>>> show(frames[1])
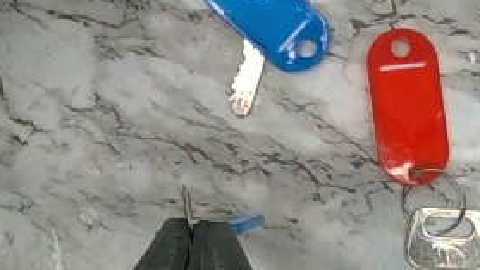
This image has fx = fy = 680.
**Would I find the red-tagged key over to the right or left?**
right

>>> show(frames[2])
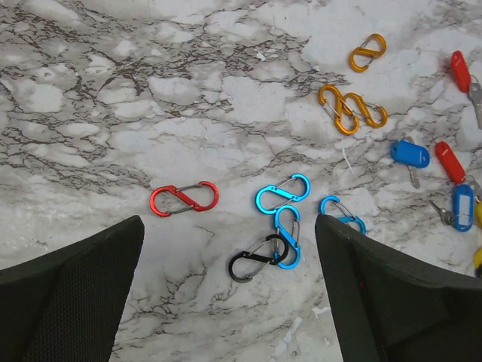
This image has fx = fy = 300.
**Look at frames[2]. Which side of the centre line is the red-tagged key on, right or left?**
right

